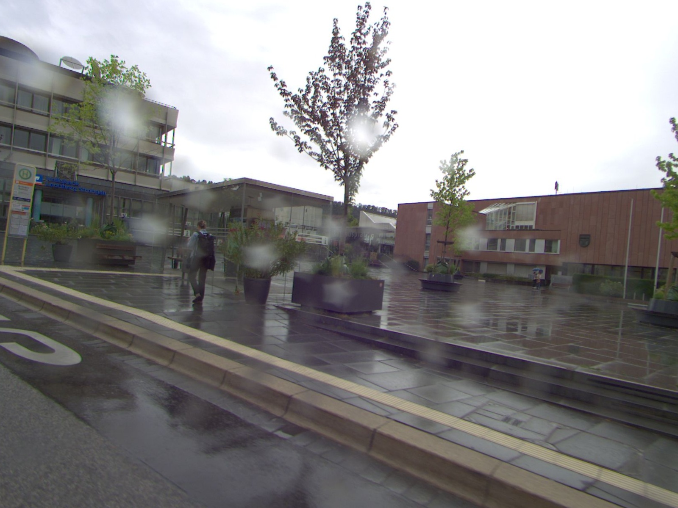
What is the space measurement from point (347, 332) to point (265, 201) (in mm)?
6216

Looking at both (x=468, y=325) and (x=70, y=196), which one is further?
(x=70, y=196)

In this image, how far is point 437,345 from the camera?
6.79 m

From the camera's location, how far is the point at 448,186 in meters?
21.9

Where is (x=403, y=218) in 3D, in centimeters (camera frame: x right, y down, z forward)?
(957, -505, 6142)

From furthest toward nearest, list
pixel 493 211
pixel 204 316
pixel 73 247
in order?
pixel 493 211
pixel 73 247
pixel 204 316

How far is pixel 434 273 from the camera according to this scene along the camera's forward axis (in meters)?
21.2

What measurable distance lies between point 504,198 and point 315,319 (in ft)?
218

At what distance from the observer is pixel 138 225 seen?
4140 centimetres

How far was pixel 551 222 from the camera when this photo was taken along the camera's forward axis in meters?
61.7

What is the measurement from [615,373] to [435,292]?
589 inches

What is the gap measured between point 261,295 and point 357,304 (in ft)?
6.82

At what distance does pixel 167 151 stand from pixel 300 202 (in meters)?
38.8

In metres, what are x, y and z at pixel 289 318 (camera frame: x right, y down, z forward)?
(-0.99, 1.25, 8.46)

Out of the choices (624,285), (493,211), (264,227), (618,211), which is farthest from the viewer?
(493,211)

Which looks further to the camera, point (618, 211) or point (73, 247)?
point (618, 211)

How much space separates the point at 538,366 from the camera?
578 cm

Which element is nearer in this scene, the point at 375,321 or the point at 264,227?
the point at 375,321

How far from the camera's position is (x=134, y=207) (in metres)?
41.1

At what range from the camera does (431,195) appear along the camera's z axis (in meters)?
22.0

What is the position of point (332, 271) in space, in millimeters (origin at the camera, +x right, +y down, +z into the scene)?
(-132, 358, 8970)

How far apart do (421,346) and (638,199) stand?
129ft

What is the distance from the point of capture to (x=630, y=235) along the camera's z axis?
3249cm
